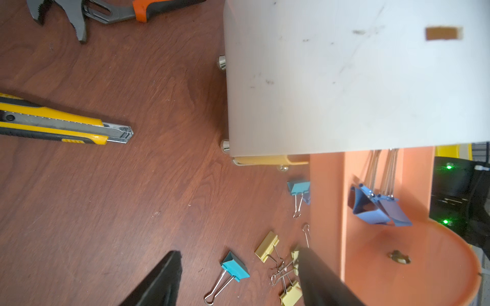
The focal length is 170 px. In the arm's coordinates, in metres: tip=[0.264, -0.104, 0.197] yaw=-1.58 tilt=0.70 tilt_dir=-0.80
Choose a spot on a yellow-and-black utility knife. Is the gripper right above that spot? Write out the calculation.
Yellow-and-black utility knife: pixel (70, 128)
Spot straight below the gripper: (176, 192)
Error right in the image: about -0.112 m
Error up in the image: about 0.080 m
Image right, in the arm's axes = (cos(yaw), sin(yaw)) = (cos(-1.58), sin(-1.58)) = (-0.009, -1.000)
Image up, in the arm's axes = (-sin(yaw), cos(yaw)) = (1.000, -0.009)
Move = error right * image right + error up * image up = -0.112 * (-0.009, -1.000) + 0.080 * (1.000, -0.009) = (0.081, 0.111) m
New position = tip + move = (0.264, -0.104) + (0.081, 0.111) = (0.345, 0.007) m
Length of the move = sqrt(0.081^2 + 0.111^2) = 0.137 m
Lined up (within 0.02 m)? 0.137 >= 0.02, so no
